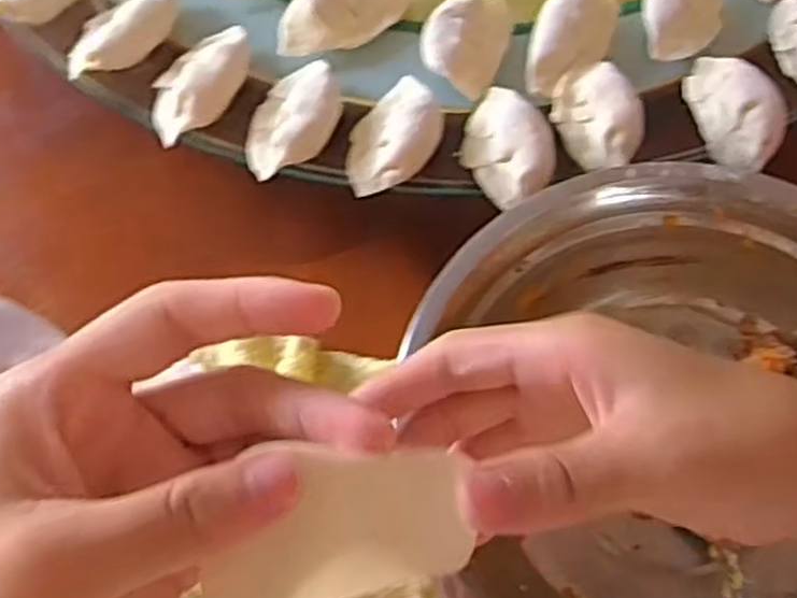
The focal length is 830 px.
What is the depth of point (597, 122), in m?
0.406
